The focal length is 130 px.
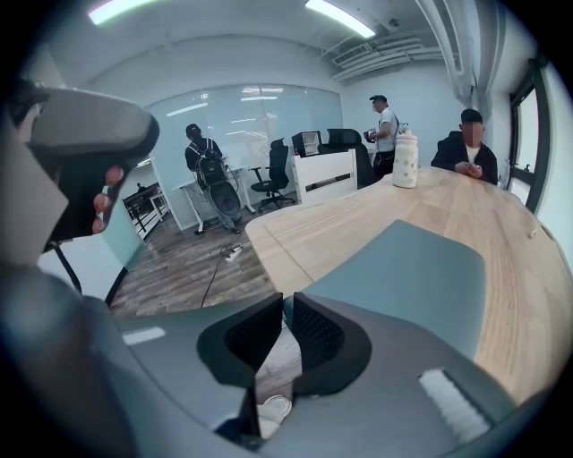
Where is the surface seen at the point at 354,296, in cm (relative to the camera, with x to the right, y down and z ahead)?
(5.8, 6.2, 10.4)

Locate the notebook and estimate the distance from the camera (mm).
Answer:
[404, 267], 113 mm

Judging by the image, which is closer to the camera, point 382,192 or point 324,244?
point 324,244

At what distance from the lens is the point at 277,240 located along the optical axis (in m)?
0.216

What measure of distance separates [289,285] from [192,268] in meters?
1.554

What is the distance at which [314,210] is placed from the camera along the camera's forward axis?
0.958ft

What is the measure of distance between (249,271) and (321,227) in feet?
3.485

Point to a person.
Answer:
(465, 144)

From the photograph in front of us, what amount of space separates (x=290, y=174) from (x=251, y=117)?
1.365 metres

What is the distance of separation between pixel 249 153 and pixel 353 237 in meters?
2.682

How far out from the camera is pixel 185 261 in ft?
4.409

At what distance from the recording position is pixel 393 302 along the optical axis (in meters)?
0.088

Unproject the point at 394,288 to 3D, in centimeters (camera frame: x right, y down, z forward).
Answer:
(9.7, 5.7, 9.8)

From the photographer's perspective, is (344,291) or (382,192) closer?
(344,291)

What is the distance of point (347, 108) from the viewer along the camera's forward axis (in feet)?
8.808

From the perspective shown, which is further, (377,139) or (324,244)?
(377,139)

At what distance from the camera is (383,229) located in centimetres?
18.7

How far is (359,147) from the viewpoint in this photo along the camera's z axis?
0.978m

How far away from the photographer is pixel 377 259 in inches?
5.20
